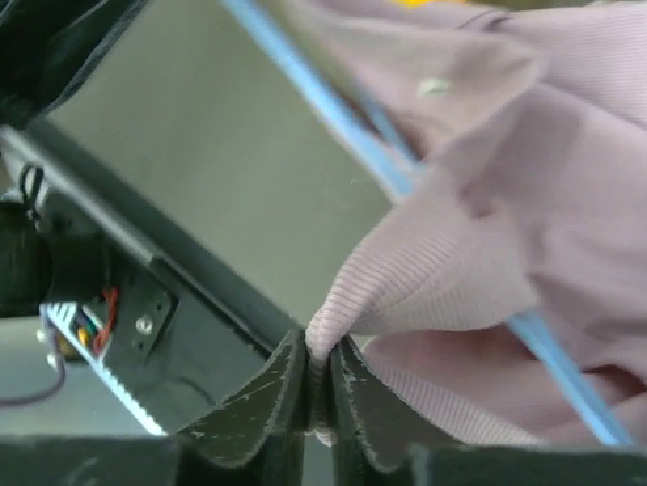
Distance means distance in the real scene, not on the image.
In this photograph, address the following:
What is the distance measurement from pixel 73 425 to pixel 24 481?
1.772 ft

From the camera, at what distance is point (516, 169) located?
0.804ft

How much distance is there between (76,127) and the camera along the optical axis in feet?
1.682

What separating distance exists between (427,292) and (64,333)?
1.546 ft

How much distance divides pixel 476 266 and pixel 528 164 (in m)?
0.127

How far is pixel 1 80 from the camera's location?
0.124 meters

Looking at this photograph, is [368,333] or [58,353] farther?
[58,353]

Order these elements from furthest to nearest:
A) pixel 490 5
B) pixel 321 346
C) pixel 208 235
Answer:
pixel 208 235 → pixel 490 5 → pixel 321 346

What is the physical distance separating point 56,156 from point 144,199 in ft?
0.454

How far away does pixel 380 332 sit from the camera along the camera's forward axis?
5.50 inches

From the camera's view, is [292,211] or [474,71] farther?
[292,211]

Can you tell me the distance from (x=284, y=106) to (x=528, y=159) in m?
0.204

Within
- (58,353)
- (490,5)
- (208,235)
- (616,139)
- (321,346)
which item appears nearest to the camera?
(321,346)

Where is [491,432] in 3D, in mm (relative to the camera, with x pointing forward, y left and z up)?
(159, -54, -61)

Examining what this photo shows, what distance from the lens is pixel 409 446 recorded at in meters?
0.070

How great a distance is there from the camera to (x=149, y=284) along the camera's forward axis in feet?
1.443

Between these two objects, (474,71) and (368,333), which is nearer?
(368,333)

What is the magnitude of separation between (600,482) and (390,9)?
22.4 cm

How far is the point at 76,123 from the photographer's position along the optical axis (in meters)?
0.513

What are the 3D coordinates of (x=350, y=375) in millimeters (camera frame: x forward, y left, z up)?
(104, -6, -27)

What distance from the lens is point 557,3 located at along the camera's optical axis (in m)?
0.302

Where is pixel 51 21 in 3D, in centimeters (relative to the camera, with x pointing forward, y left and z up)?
(12.7, 6.6, 5.4)

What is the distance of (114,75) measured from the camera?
0.487 meters
